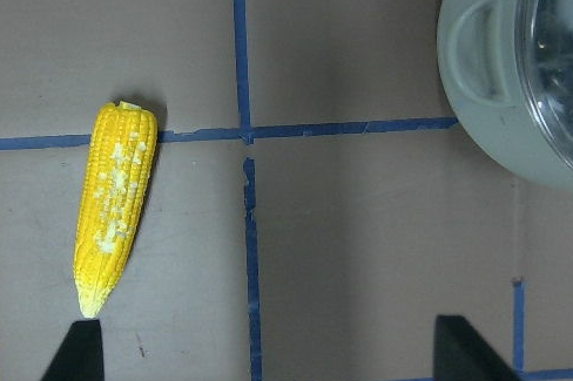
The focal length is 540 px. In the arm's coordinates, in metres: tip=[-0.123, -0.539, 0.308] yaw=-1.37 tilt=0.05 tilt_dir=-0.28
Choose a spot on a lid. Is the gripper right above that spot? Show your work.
Lid: at (555, 7)
Going straight down, the gripper lands at: (229, 178)
Error right in the picture ≈ 0.255 m
Error up in the picture ≈ 0.134 m
Picture right, in the arm's axes = (cos(yaw), sin(yaw)) = (cos(-1.37), sin(-1.37)) = (0.199, -0.980)
Picture up, in the arm's axes = (-sin(yaw), cos(yaw)) = (0.980, 0.199)
Move = error right × picture right + error up × picture up = 0.255 × (0.199, -0.980) + 0.134 × (0.980, 0.199) = (0.182, -0.223) m
Target = tip + move = (-0.123, -0.539) + (0.182, -0.223) = (0.059, -0.762) m
Distance to move = √(0.182² + (-0.223)²) = 0.288 m
Lined up (within 0.02 m)? 0.288 ≥ 0.02, so no
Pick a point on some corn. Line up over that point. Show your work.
Corn: at (122, 138)
Going straight down, the gripper lands at: (229, 178)
Error right in the picture ≈ -0.084 m
Error up in the picture ≈ 0.040 m
Picture right, in the arm's axes = (cos(yaw), sin(yaw)) = (cos(-1.37), sin(-1.37)) = (0.199, -0.980)
Picture up, in the arm's axes = (-sin(yaw), cos(yaw)) = (0.980, 0.199)
Move = error right × picture right + error up × picture up = -0.084 × (0.199, -0.980) + 0.040 × (0.980, 0.199) = (0.022, 0.090) m
Target = tip + move = (-0.123, -0.539) + (0.022, 0.090) = (-0.101, -0.449) m
Distance to move = √(0.022² + 0.090²) = 0.093 m
Already lined up (within 0.02 m)? 0.093 ≥ 0.02, so no
